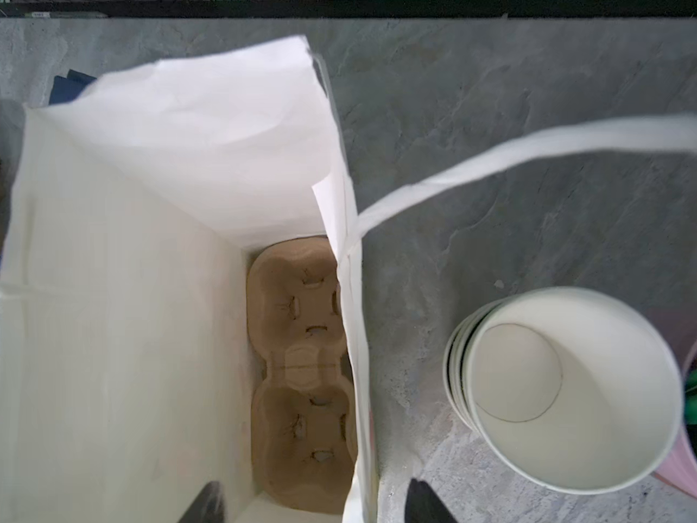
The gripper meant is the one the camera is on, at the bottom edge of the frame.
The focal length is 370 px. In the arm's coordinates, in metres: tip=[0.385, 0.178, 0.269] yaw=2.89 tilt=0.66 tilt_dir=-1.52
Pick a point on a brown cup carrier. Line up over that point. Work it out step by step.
Brown cup carrier: pixel (304, 418)
Spot straight below the gripper: (372, 395)
Error right in the image ~ -0.060 m
Error up in the image ~ -0.017 m
Image right, in the arm's axes = (cos(yaw), sin(yaw)) = (cos(2.89), sin(2.89)) = (-0.969, 0.249)
Image up, in the arm's axes = (-sin(yaw), cos(yaw)) = (-0.249, -0.969)
Move = error right * image right + error up * image up = -0.060 * (-0.969, 0.249) + (-0.017) * (-0.249, -0.969) = (0.062, 0.002) m
Goal = tip + move = (0.385, 0.178) + (0.062, 0.002) = (0.447, 0.180) m
Distance to move = sqrt(0.062**2 + 0.002**2) = 0.062 m
Lined up before the move (within 0.02 m)? 0.062 >= 0.02, so no
